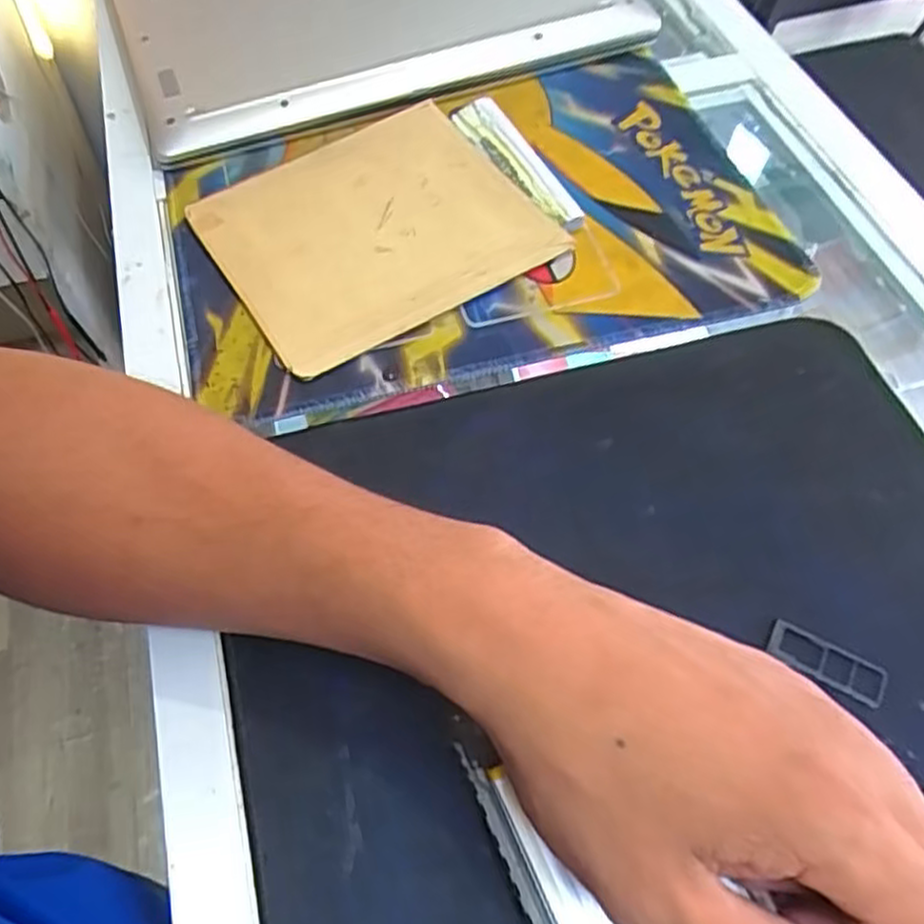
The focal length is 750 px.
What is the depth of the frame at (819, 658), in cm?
26.5
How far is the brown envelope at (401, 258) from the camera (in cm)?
38.5
